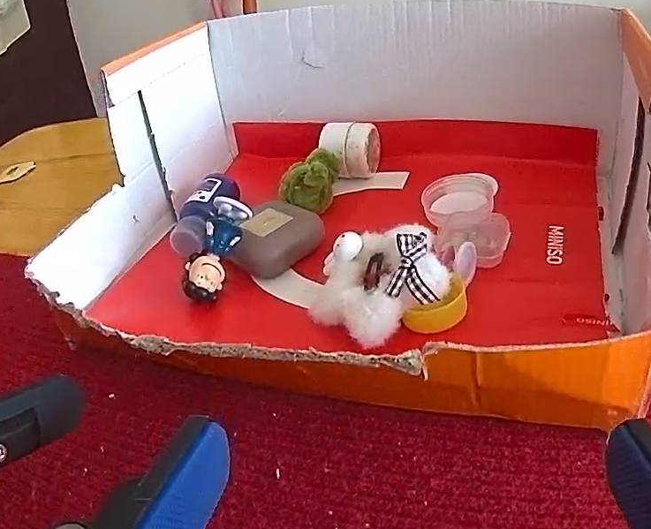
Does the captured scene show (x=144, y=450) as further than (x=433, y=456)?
Yes

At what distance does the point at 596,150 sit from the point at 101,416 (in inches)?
12.30

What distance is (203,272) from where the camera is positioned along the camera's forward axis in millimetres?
258

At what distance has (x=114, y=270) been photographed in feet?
1.000

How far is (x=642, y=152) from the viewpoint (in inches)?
8.10

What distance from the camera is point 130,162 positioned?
1.016ft

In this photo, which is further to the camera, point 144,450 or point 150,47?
point 150,47

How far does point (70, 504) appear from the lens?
0.627 ft

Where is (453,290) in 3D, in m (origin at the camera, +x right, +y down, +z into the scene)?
(0.053, 0.011, 0.223)

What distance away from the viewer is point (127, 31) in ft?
4.847

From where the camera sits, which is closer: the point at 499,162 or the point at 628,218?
the point at 628,218

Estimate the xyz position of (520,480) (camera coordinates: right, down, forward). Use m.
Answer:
(0.065, 0.075, 0.168)

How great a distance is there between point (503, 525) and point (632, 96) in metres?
0.209

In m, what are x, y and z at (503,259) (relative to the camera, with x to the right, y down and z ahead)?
(0.087, -0.003, 0.258)

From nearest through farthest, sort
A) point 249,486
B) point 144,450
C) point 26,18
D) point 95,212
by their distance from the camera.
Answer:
point 249,486 < point 144,450 < point 95,212 < point 26,18

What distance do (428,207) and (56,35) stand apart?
1643 millimetres

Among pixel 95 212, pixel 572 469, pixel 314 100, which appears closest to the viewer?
pixel 572 469

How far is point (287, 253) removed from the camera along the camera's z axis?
274mm

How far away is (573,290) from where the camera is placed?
227mm

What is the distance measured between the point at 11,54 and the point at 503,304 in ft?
5.250

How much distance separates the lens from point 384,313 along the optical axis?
0.215 meters

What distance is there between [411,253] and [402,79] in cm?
15.8

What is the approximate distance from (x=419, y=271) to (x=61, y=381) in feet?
0.462
